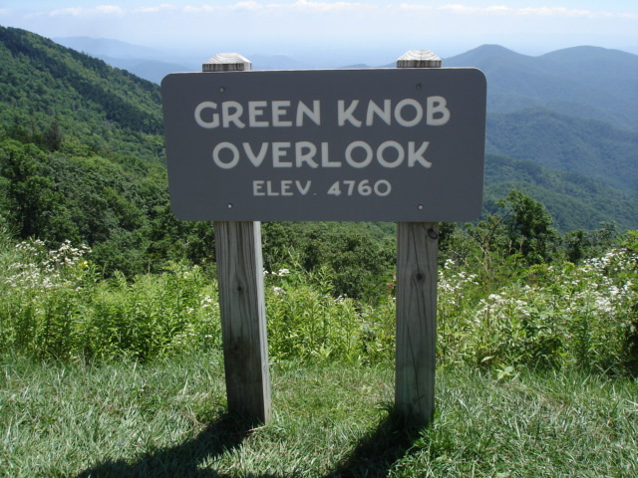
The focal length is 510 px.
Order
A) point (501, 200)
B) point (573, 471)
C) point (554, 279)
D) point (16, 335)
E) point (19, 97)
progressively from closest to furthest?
point (573, 471)
point (16, 335)
point (554, 279)
point (501, 200)
point (19, 97)

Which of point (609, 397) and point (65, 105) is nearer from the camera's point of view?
point (609, 397)

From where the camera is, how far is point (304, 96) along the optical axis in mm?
1886

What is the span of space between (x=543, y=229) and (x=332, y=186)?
26547 mm

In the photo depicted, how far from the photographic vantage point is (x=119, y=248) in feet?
123

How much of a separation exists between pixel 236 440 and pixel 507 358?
1490 mm

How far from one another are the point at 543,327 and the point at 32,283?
3316mm

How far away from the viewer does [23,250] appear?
17.7ft

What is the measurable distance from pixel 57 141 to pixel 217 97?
59411mm

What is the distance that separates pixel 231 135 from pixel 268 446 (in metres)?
1.22

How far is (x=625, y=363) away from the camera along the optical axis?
8.65 feet

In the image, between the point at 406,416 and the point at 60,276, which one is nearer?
the point at 406,416

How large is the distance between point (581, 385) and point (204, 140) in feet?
6.38

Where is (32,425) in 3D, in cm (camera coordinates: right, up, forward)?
(-114, -74, 205)

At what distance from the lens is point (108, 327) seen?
2.98 metres

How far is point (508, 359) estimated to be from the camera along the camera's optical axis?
2.72 m

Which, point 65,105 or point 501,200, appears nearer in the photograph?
point 501,200

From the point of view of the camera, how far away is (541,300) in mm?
3061

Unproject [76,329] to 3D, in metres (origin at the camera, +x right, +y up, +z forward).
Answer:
(-1.40, -0.52, 2.97)

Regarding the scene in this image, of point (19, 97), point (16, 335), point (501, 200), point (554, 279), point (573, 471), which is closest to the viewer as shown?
point (573, 471)

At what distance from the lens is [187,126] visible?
196 cm

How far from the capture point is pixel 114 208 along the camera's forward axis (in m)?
44.0

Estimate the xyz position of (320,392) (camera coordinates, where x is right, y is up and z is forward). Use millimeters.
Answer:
(7, -717, 2391)
